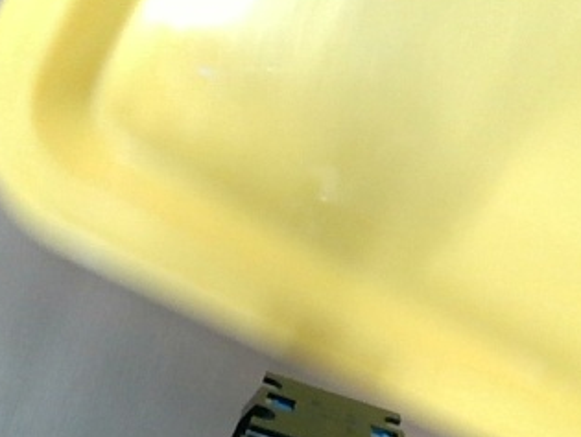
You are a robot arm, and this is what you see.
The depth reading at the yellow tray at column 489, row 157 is 22.9 centimetres.
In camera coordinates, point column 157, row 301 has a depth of 22.8 centimetres.
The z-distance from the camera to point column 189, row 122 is 21.7 centimetres.
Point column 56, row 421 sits 23.4 centimetres from the camera.
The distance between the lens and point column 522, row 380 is 24.0 centimetres.
